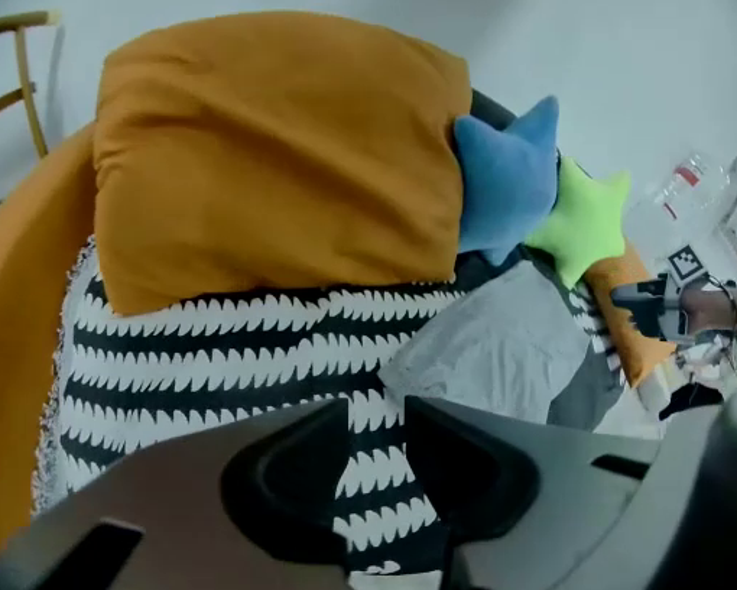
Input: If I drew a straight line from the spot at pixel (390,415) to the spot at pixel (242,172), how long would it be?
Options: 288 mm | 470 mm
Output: 288 mm
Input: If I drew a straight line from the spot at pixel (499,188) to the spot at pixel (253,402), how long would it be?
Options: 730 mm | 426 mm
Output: 426 mm
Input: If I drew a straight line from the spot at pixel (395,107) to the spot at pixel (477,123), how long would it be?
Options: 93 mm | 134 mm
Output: 134 mm
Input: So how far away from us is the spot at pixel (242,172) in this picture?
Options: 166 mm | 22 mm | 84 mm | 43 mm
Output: 166 mm
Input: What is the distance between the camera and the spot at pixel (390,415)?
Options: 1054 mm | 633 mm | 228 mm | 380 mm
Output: 228 mm
